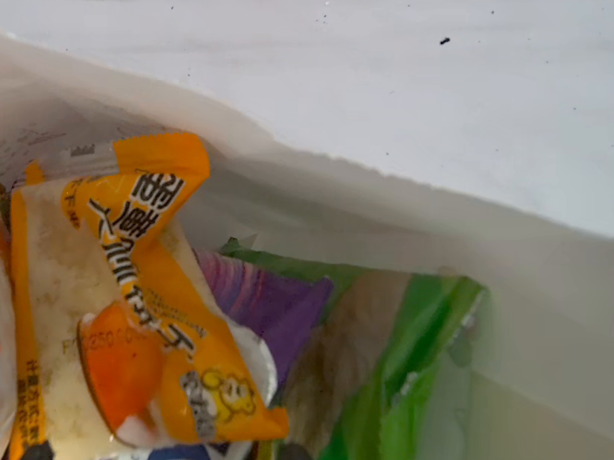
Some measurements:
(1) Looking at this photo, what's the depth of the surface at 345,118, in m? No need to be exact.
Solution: Approx. 0.39m.
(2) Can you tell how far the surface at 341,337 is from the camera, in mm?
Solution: Approx. 167mm.
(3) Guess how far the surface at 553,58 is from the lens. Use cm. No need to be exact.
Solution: Approx. 44cm.
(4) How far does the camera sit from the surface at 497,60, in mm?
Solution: Approx. 426mm.
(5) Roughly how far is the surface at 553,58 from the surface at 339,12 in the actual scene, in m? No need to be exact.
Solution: Approx. 0.16m.
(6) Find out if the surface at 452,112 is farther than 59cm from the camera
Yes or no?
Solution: No.
